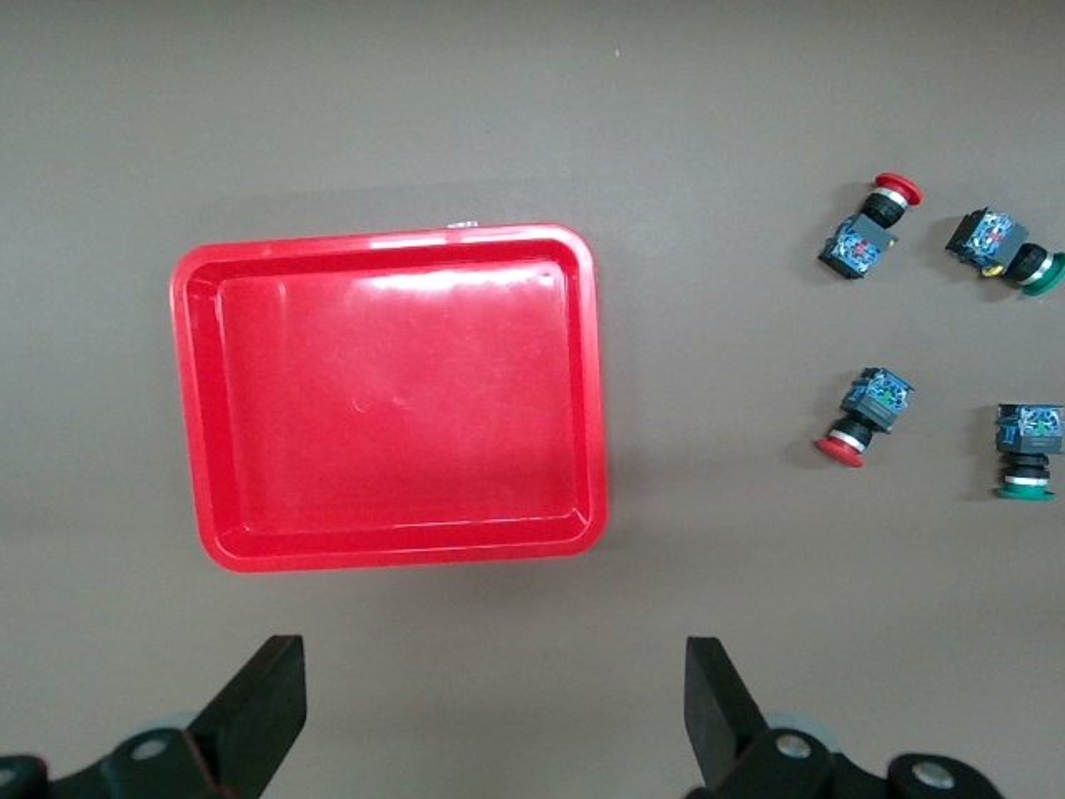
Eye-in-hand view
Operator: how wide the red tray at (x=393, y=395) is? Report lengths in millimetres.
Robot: 327mm
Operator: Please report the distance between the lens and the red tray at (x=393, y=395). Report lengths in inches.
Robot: 20.9in
